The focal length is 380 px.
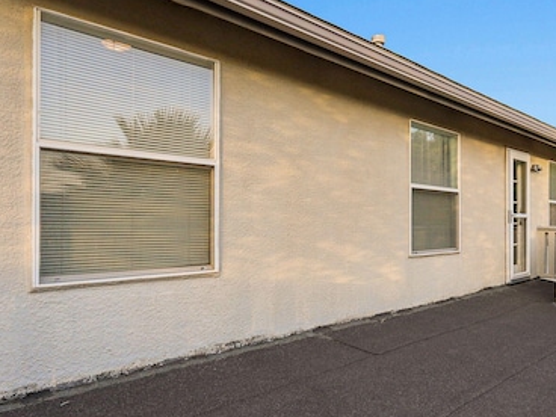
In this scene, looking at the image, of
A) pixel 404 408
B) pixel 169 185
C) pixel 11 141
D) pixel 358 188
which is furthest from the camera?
pixel 358 188

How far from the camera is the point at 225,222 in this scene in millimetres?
3208

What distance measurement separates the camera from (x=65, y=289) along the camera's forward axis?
8.70 ft

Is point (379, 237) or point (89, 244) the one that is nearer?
point (89, 244)

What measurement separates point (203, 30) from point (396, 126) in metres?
2.32

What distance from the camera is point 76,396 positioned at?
2525 millimetres

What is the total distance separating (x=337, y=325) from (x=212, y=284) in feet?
4.65

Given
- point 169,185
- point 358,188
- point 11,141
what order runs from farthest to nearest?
point 358,188, point 169,185, point 11,141

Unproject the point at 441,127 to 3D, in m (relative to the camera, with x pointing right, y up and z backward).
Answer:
(2.20, 1.08, -4.79)

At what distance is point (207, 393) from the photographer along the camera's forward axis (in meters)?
2.47

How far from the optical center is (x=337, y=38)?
3.31 metres

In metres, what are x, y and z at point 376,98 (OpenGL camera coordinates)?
(1.14, 1.23, -4.18)

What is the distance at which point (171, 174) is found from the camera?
303 cm

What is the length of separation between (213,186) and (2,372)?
1.68 metres

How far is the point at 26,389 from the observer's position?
2562mm

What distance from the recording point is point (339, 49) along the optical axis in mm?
3339

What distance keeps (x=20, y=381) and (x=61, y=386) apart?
8.4 inches

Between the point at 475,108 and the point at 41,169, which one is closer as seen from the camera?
the point at 41,169

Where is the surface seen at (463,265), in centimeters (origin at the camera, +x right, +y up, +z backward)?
(261, -80, -494)

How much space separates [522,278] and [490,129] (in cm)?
262

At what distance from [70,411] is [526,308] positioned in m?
4.58

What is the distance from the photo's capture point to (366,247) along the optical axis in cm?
402
